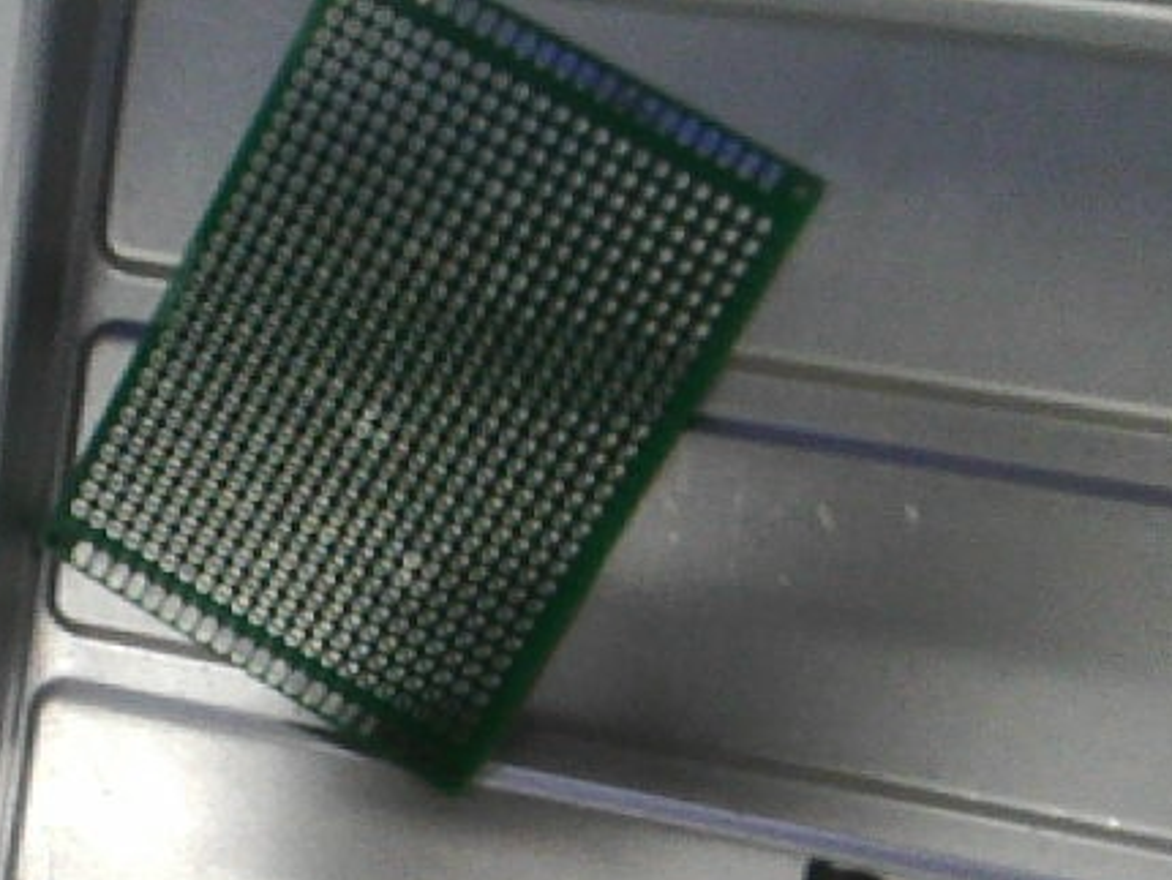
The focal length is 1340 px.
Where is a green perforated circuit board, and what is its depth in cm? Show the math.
Location: (472, 276)
Opposite edges: (251, 672), (591, 57)
Span in the image = sqrt((591 - 251)**2 + (672 - 57)**2) = 703 px
Physical span ~ 8.1 cm
Depth = focal length * physical span / span in the image = 1340 * 8.1 / 703 = 15.4 cm
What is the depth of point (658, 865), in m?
0.158
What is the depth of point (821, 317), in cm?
15.0
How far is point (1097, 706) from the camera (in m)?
0.149
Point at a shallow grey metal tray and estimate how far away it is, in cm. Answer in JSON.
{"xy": [928, 622], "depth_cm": 15.1}
